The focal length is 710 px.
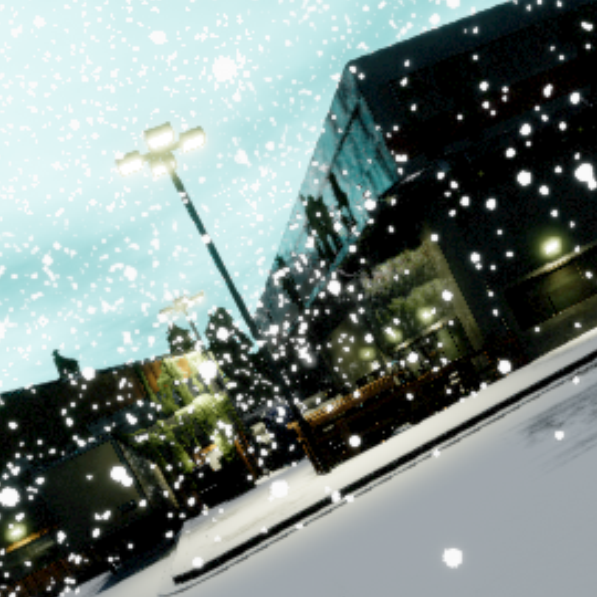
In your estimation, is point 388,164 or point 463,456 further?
point 388,164

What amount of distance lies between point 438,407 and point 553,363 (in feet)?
13.8

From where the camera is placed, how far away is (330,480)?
1729 cm

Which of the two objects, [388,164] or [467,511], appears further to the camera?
[388,164]

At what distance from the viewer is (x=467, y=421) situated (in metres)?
15.5

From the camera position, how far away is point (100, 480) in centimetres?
2221

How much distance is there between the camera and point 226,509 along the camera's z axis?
2482cm

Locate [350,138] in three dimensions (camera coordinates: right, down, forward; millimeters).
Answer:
(2033, -5417, 26836)

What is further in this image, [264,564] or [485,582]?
[264,564]

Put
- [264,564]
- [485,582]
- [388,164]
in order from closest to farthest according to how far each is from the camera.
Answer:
[485,582] < [264,564] < [388,164]

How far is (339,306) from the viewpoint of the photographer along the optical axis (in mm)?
37158

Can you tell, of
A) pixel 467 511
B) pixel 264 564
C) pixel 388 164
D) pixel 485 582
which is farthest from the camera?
pixel 388 164

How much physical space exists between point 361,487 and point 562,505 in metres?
8.36

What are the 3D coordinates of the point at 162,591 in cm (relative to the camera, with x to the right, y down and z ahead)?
(-289, 627, 1462)

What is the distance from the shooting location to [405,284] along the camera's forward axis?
27460 mm

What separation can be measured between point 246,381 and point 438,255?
49.4 meters

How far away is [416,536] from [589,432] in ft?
9.85

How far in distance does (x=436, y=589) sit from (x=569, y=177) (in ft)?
69.1

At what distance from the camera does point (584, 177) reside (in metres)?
6.97

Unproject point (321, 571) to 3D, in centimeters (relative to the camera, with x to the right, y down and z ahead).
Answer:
(32, 383, 941)

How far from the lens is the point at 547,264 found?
2371 centimetres

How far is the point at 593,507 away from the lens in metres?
6.27

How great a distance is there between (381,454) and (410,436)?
1.11 m
